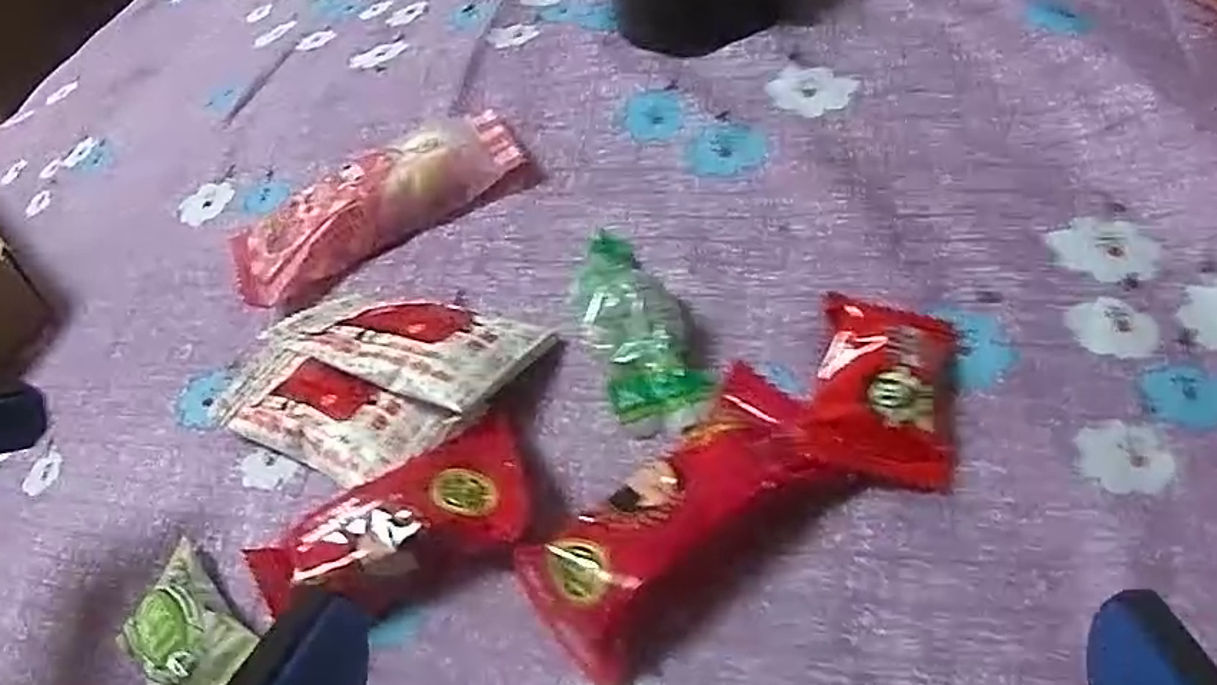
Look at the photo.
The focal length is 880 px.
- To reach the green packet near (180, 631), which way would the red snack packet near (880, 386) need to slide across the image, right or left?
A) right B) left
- B
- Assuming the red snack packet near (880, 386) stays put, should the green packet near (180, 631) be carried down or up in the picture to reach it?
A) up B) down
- A
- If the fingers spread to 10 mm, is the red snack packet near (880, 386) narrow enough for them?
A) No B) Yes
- A
